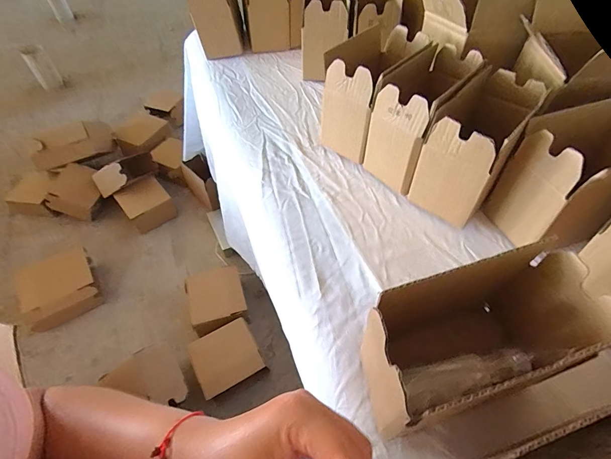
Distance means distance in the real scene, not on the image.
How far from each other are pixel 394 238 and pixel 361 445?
38.3 cm

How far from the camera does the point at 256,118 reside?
783mm

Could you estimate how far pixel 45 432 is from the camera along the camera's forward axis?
27.5cm

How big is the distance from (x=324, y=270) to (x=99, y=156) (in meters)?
1.66

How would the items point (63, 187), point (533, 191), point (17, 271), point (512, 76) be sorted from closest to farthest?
point (533, 191) < point (512, 76) < point (17, 271) < point (63, 187)

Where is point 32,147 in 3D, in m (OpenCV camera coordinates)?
(-1.198, -0.359, 1.514)

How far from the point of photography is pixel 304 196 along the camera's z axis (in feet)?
2.03

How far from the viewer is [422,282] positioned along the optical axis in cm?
29.6

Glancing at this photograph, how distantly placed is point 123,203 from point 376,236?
1261mm

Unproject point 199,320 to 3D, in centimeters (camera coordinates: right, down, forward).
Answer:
(-34.2, 29.3, 111.4)

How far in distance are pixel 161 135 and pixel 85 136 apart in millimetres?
403

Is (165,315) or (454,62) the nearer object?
(454,62)

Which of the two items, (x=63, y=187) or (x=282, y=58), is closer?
(x=282, y=58)

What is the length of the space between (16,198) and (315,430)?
1.83 meters

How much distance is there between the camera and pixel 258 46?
0.99 metres

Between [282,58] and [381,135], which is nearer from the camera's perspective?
[381,135]

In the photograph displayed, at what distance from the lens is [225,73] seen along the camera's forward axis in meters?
0.92

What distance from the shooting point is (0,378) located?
0.25 metres

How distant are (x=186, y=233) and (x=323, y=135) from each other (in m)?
0.98

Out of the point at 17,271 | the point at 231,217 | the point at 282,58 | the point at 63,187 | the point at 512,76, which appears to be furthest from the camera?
the point at 63,187

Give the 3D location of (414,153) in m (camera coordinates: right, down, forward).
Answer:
(0.166, -0.116, 0.526)

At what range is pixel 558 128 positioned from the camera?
1.557ft

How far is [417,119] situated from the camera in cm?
49.2
